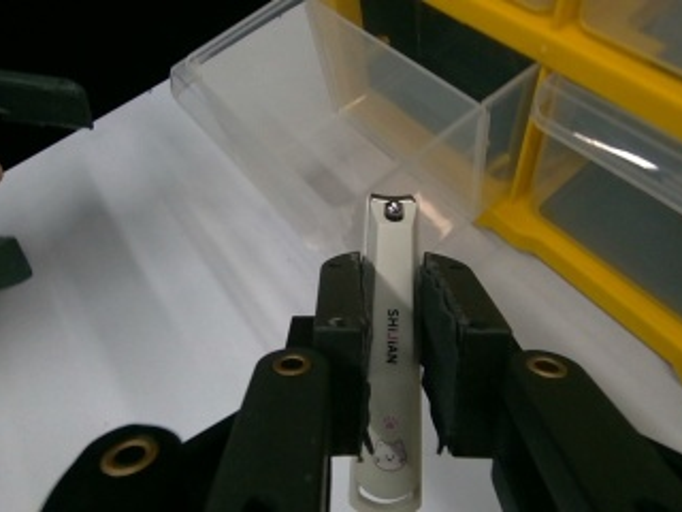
### Who's closer to the camera, the surface at x=20, y=306 or the silver nail clipper at x=388, y=342?
silver nail clipper at x=388, y=342

### Checking: how far is the surface at x=397, y=299 from my camera right now, in millimetres? Number only.
91

### Of the two, the surface at x=374, y=301 and the surface at x=501, y=265, which one is farther back?
surface at x=501, y=265

### checking depth order, the surface at x=672, y=116 or the surface at x=41, y=472 nearer the camera?
surface at x=672, y=116

### Distance between the silver nail clipper at x=388, y=342 and the surface at x=20, y=306 please
Give it in millimetres. Number only.
284

### How far back from the lens is the surface at x=465, y=417, in millimetres? Number only.
72

